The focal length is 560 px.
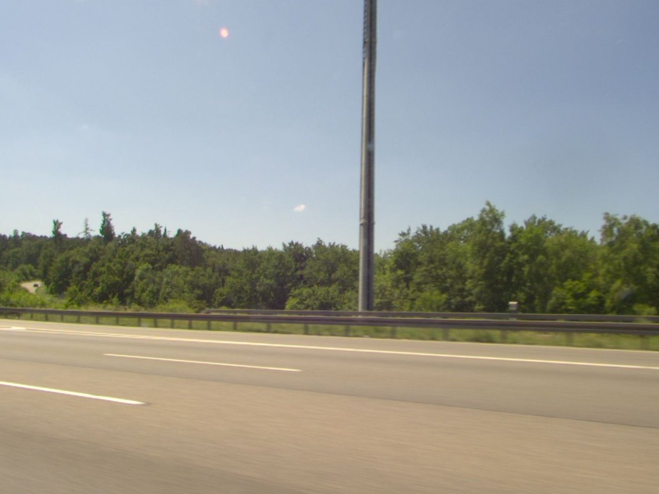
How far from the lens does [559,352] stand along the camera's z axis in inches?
586

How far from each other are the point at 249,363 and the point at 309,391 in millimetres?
3677

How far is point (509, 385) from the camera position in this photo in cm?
905

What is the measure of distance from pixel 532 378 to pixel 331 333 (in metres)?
13.1

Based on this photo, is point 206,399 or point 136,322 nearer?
point 206,399

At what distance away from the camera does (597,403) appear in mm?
7605

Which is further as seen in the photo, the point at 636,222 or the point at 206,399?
the point at 636,222

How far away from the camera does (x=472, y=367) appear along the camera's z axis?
11178mm

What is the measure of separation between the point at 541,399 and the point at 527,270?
145 feet

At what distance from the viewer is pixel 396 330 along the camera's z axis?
23999mm

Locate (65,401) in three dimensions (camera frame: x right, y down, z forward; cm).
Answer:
(-363, 205, 749)

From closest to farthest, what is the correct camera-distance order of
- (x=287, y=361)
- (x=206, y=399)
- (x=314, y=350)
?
(x=206, y=399) < (x=287, y=361) < (x=314, y=350)

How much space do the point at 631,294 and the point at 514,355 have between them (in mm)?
38733

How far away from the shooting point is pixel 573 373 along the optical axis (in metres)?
10.4

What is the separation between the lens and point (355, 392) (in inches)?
323

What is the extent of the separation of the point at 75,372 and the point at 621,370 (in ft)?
34.0

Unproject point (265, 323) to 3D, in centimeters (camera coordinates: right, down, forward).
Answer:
(-328, 379, 2838)

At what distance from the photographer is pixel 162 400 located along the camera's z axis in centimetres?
762

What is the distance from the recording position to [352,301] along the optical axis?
62.3m

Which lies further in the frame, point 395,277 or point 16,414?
point 395,277

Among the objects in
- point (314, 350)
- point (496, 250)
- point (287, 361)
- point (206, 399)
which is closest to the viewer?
point (206, 399)

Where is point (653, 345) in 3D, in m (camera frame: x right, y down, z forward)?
(9.76, 2.87, 16.94)

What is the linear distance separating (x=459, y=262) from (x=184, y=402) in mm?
50853
